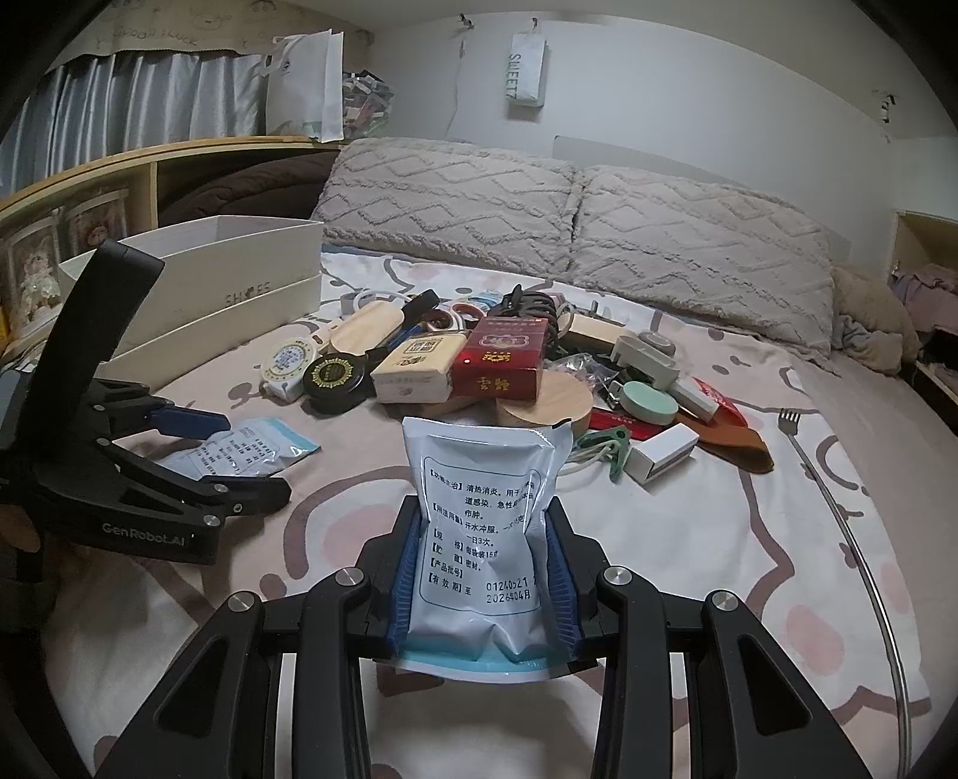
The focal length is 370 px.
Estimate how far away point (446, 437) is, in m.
0.131
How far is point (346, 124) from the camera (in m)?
0.801
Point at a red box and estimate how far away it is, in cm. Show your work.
Location: (500, 358)
Opposite edges: (459, 355), (542, 359)
Size in pixels = sqrt((542 - 459)^2 + (359 - 355)^2) = 83 px
Actual size: about 5.5 cm
Distance from the camera = focal length * actual size / size in pixels = 370 * 5.5 / 83 = 24.5 cm
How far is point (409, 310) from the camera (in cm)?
34.3
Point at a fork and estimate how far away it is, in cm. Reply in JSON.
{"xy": [790, 417], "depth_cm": 28.1}
